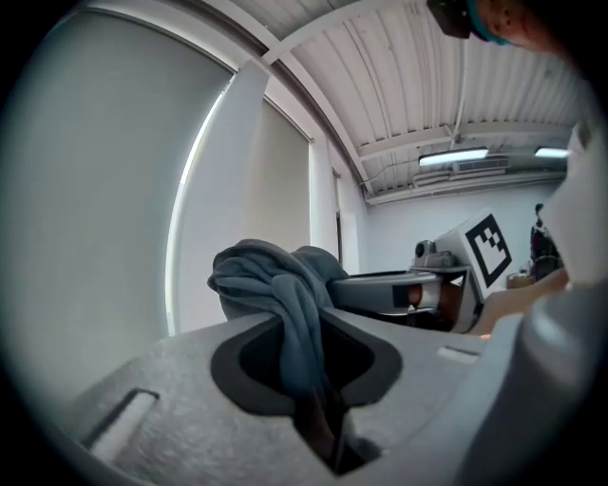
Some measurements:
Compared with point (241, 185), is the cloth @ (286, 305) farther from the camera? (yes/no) No
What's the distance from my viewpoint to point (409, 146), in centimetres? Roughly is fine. About 152cm
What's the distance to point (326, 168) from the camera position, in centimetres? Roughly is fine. About 132cm
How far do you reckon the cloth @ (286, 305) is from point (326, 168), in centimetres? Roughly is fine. About 145cm
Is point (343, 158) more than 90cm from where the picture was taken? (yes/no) Yes
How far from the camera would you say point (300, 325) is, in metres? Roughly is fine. About 0.09m
